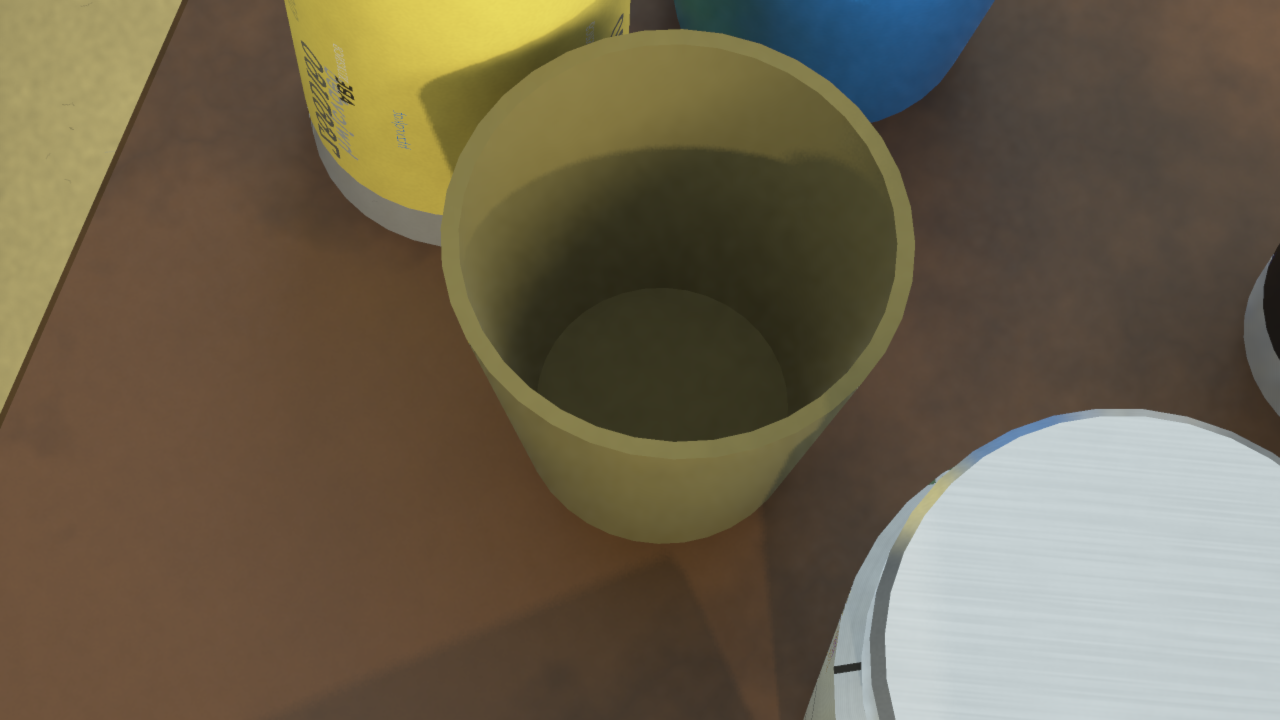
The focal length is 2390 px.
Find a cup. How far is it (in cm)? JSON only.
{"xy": [675, 272], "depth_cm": 47.5}
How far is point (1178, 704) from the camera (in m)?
0.348
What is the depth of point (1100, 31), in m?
0.511
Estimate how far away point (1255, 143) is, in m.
0.501
